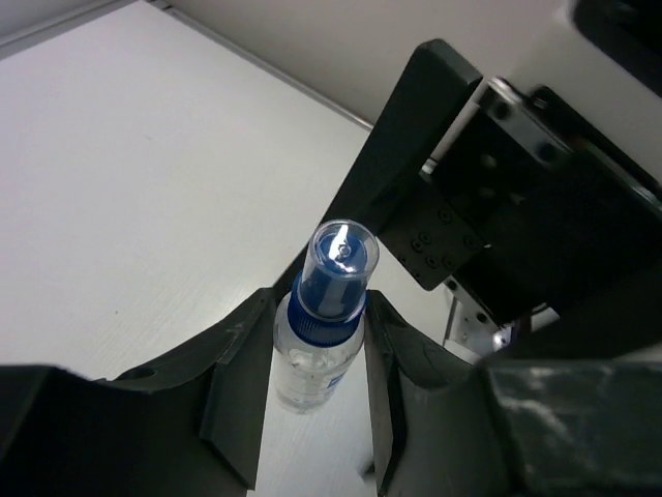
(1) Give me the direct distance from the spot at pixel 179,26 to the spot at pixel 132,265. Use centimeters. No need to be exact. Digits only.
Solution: 49
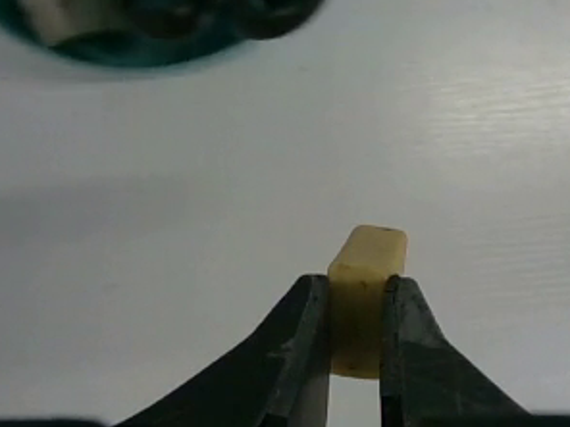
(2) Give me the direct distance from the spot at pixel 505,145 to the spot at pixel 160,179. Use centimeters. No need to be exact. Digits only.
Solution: 17
